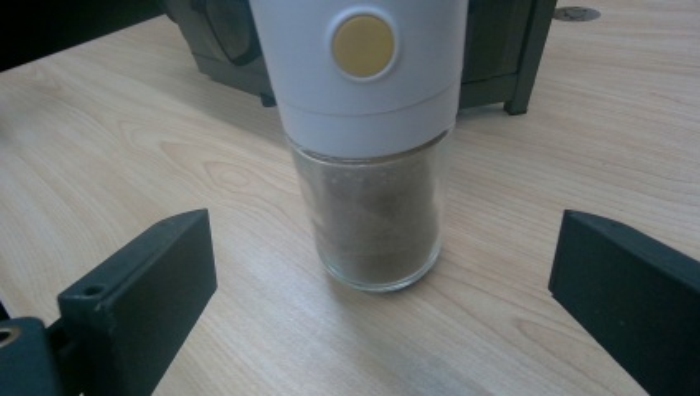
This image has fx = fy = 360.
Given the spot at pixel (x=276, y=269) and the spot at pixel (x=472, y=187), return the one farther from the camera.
the spot at pixel (x=472, y=187)

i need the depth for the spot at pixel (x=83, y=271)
20.0 centimeters

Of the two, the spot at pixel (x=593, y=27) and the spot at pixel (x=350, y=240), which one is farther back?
the spot at pixel (x=593, y=27)

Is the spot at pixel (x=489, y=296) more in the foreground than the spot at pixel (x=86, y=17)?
yes

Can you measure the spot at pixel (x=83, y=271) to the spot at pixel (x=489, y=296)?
21.6 centimeters

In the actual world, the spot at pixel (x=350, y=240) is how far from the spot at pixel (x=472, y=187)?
10.8 centimeters

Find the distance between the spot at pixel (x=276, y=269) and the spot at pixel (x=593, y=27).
40.2 centimeters

